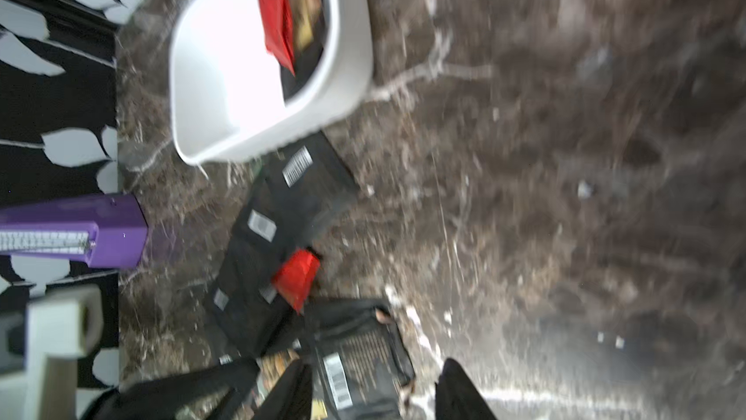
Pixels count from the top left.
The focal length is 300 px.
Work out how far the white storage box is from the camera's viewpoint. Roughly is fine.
Roughly 37 centimeters from the viewpoint.
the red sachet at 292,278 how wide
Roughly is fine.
It's about 4 centimeters across.
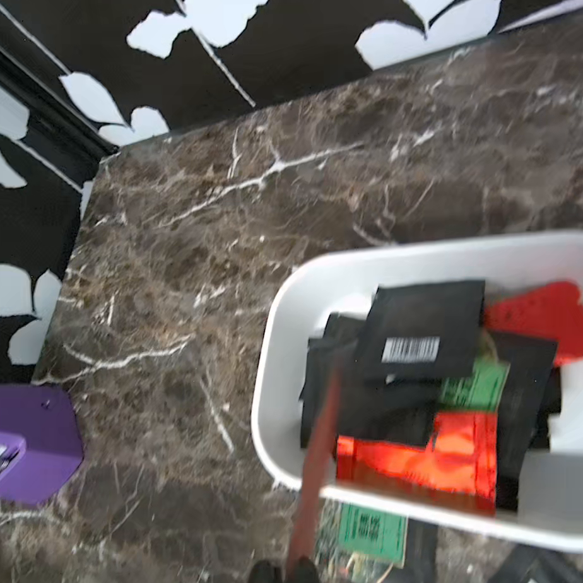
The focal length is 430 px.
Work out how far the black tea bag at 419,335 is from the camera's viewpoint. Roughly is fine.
Roughly 29 centimeters from the viewpoint.
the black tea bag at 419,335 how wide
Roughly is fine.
It's about 8 centimeters across.
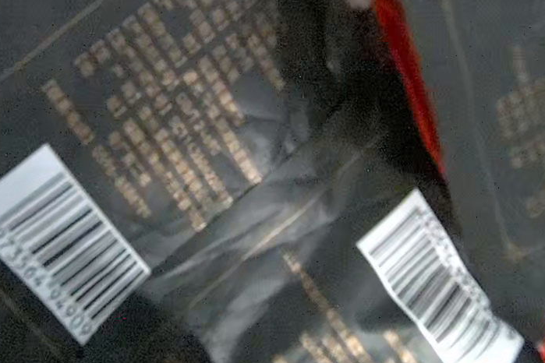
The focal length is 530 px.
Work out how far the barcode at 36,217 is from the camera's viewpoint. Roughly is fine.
Roughly 8 centimeters from the viewpoint.
